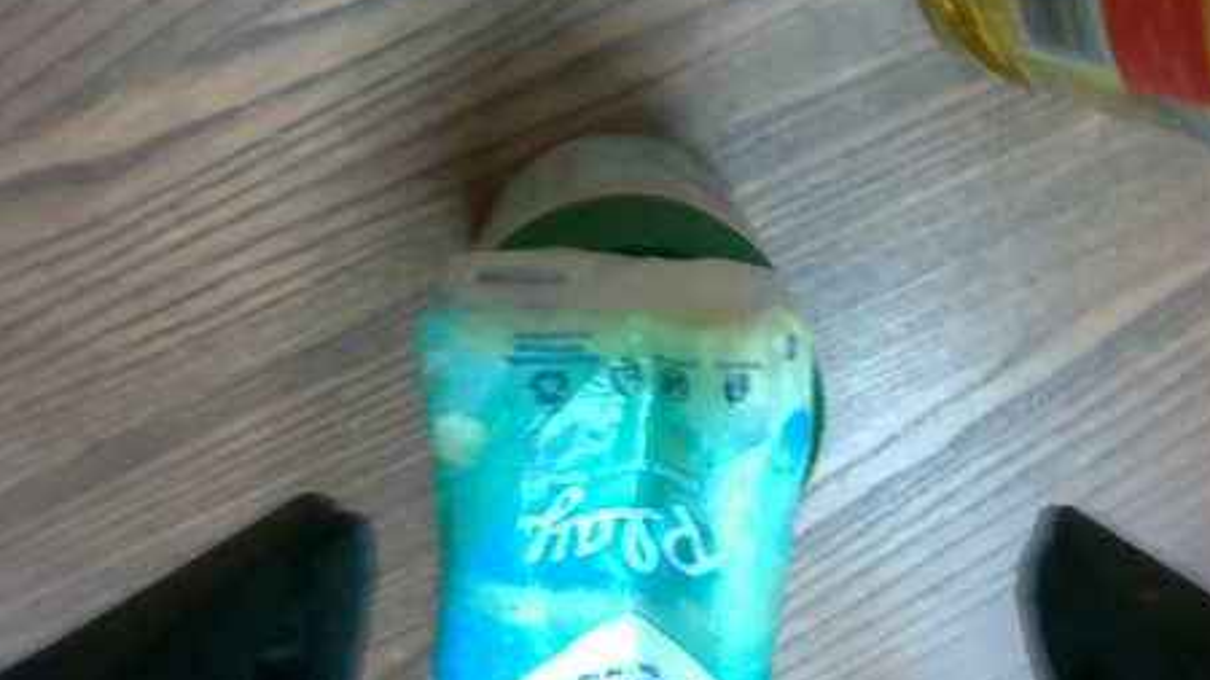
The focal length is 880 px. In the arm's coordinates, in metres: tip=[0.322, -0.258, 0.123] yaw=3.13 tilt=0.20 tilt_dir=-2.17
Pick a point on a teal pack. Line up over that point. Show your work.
Teal pack: pixel (617, 366)
Where the gripper would land: (665, 449)
Error right in the picture ≈ -0.006 m
Error up in the picture ≈ 0.010 m
Picture right, in the arm's axes = (cos(yaw), sin(yaw)) = (cos(3.13), sin(3.13)) = (-1.000, 0.012)
Picture up, in the arm's axes = (-sin(yaw), cos(yaw)) = (-0.012, -1.000)
Move = error right × picture right + error up × picture up = -0.006 × (-1.000, 0.012) + 0.010 × (-0.012, -1.000) = (0.006, -0.010) m
Goal = tip + move = (0.322, -0.258) + (0.006, -0.010) = (0.328, -0.268) m
Distance to move = √(0.006² + (-0.010)²) = 0.012 m
Lined up before moving (within 0.02 m)? 0.012 < 0.02, so yes
